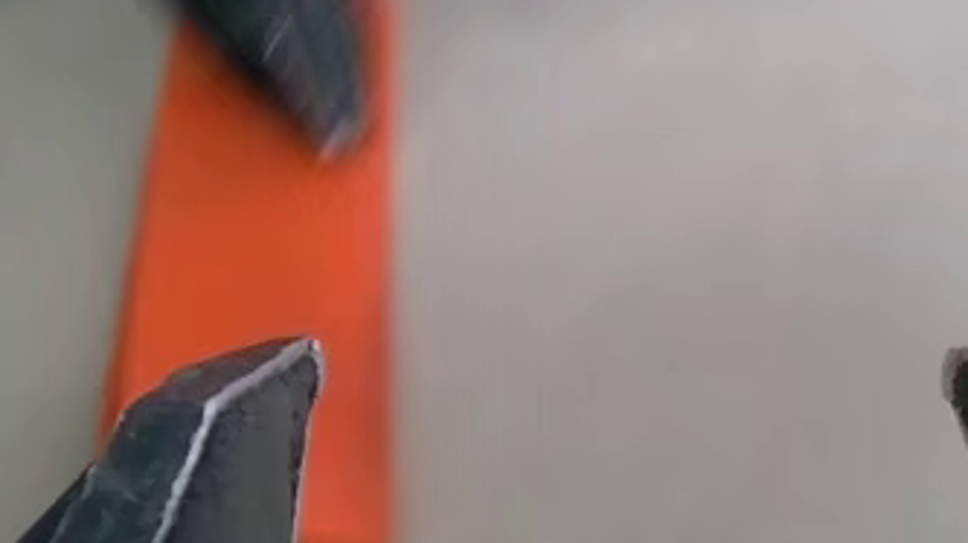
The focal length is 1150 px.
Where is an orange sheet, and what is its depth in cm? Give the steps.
Position in the image: (271, 239)
Endpoints: (128, 267), (389, 270)
Size in pixels = √((389 - 128)² + (270 - 267)²) = 261 px
Actual size ≈ 3.7 cm
Depth = focal length · actual size / size in pixels = 1150 · 3.7 / 261 = 16.3 cm
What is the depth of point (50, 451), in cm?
14.7
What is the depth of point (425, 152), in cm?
18.9
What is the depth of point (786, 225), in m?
0.191
